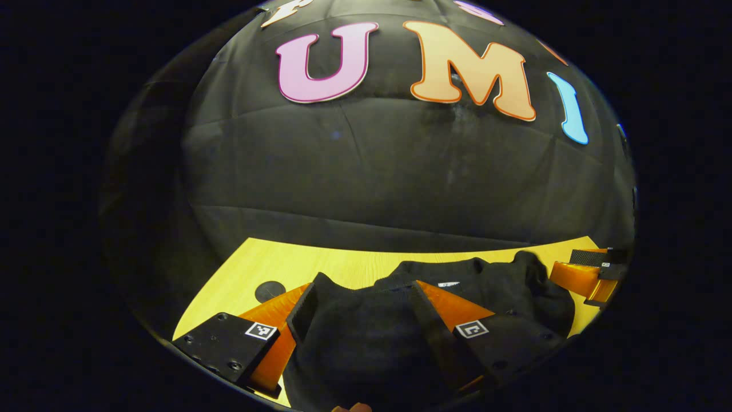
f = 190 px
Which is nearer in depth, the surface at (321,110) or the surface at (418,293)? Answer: It looks like the surface at (418,293) is nearer.
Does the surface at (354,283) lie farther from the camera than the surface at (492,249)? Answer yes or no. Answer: no
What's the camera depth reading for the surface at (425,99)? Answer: Approximately 12.6 in.
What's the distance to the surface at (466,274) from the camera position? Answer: Looks like 9.9 in.
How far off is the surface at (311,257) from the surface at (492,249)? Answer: My estimate is 19.7 in.
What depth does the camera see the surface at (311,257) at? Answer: It's roughly 12.3 in from the lens.
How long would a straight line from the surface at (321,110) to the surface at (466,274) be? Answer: Roughly 19.7 in in a straight line.
